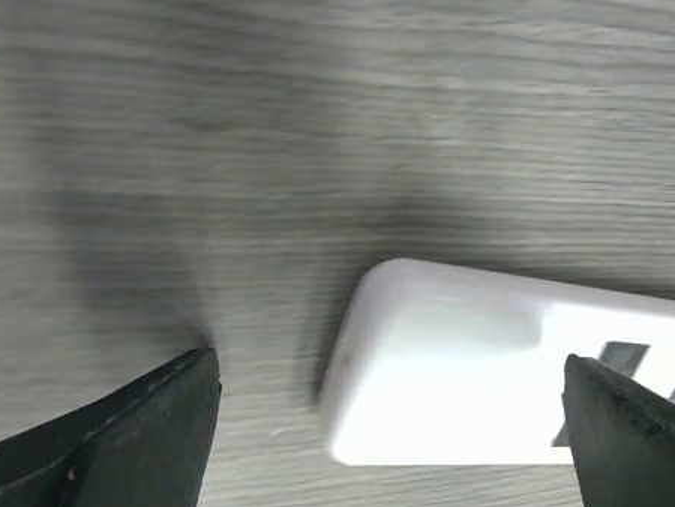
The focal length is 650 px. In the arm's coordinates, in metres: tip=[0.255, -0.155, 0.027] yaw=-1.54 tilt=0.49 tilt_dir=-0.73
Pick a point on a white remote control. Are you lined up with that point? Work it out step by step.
White remote control: at (485, 372)
Spot straight below the gripper: (386, 369)
Gap right in the picture ~ 0.026 m
Gap up in the picture ~ -0.007 m
Picture right, in the arm's axes = (cos(yaw), sin(yaw)) = (cos(-1.54), sin(-1.54)) = (0.031, -1.000)
Picture up, in the arm's axes = (-sin(yaw), cos(yaw)) = (1.000, 0.031)
Move = gap right * picture right + gap up * picture up = 0.026 * (0.031, -1.000) + (-0.007) * (1.000, 0.031) = (-0.006, -0.026) m
Target = tip + move = (0.255, -0.155) + (-0.006, -0.026) = (0.249, -0.181) m
Length of the move = sqrt((-0.006)**2 + (-0.026)**2) = 0.027 m
Lined up (within 0.02 m)? 0.027 >= 0.02, so no
